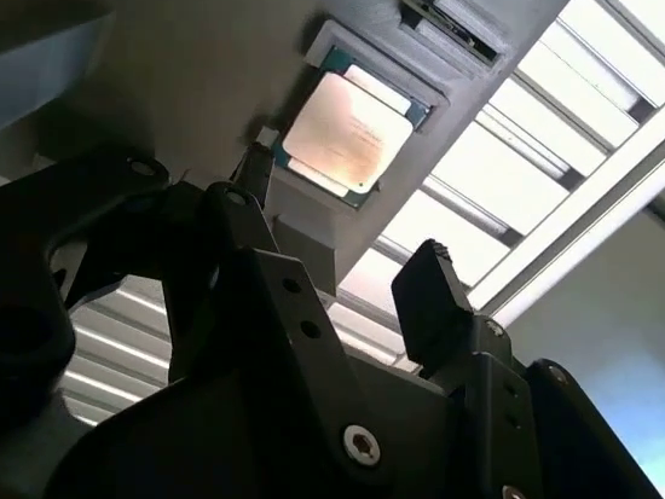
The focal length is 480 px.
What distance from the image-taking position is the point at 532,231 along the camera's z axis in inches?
9.54

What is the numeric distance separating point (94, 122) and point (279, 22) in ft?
0.289

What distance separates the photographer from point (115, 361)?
11.22 inches

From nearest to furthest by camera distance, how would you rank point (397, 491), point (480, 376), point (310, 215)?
point (397, 491) → point (480, 376) → point (310, 215)

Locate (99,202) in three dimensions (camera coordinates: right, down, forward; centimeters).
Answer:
(-4.3, -0.9, 8.8)

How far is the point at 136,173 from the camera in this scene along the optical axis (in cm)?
10.0

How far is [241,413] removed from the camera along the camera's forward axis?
70 mm

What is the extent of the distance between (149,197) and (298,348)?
0.050 m

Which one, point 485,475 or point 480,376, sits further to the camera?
point 480,376

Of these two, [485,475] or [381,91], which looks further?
[381,91]

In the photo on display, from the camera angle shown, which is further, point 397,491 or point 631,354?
point 631,354

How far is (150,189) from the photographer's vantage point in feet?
0.323

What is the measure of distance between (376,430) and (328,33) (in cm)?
14.6

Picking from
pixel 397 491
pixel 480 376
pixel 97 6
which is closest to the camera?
pixel 397 491

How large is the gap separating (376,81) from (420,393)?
0.128 m

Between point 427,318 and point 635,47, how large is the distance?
153 millimetres

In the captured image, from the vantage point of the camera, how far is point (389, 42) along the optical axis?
0.180 m

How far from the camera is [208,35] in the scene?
17.8 cm

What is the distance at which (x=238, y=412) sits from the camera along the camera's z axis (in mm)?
70

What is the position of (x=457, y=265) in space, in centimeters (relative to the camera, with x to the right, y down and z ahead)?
(6.6, 0.8, 25.3)

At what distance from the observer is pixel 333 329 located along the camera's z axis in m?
0.081

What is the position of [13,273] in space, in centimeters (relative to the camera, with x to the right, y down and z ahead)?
(-4.4, 0.3, 6.6)

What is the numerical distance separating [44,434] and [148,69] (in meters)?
0.160
